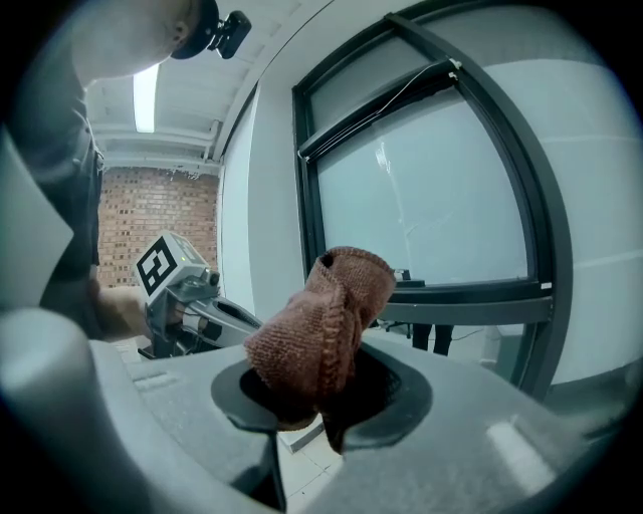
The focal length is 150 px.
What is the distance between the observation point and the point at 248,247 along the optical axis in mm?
610

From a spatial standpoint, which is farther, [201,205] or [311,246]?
[201,205]

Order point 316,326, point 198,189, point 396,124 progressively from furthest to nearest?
point 198,189, point 396,124, point 316,326

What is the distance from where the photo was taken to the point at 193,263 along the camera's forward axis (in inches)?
6.41

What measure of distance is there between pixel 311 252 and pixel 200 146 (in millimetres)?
2242

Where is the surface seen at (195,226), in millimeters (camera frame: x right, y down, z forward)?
(-1585, -380, 1559)

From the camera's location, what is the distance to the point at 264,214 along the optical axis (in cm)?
68.0

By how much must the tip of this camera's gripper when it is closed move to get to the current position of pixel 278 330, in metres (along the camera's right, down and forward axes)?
(-0.012, -0.021, -0.046)

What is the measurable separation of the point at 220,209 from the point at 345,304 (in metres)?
1.872

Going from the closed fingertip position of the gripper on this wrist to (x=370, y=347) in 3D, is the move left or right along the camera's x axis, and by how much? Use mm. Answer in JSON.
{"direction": "right", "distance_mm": 34}

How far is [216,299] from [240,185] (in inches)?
30.86

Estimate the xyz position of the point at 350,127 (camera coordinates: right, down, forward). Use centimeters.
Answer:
(13.4, -61.7, 59.3)

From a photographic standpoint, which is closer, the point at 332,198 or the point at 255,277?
the point at 255,277

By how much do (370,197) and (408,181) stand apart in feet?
0.564

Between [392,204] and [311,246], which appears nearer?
[392,204]

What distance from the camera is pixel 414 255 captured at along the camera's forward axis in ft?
1.620

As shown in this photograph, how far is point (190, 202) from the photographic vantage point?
1516 mm

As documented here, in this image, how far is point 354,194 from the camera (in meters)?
0.676

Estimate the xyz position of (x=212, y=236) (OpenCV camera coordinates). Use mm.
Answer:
(-1407, -261, 1695)

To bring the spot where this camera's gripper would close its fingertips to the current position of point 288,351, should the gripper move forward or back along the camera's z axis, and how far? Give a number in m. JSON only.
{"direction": "back", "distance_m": 0.050}

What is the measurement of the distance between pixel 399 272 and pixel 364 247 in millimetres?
201

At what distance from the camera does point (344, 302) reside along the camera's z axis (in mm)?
65

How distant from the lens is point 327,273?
0.255 feet

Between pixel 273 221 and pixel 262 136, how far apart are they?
529mm

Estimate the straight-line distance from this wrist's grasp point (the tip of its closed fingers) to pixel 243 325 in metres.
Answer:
0.099

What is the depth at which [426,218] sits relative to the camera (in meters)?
0.459

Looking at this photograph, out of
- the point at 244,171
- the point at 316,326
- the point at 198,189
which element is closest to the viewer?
the point at 316,326
